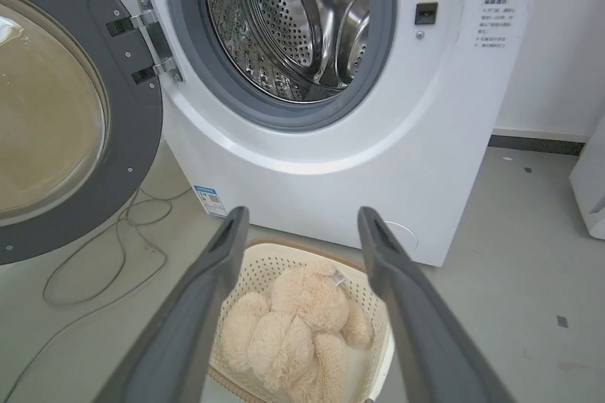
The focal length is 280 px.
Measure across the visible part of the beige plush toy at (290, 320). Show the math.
True span ≈ 19.6 cm
Edges: (244, 295), (346, 352)
Apparent span = sqrt((346 - 244)^2 + (352 - 295)^2) = 117 px
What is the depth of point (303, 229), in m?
0.656
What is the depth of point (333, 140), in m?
0.466
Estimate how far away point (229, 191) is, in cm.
66.2
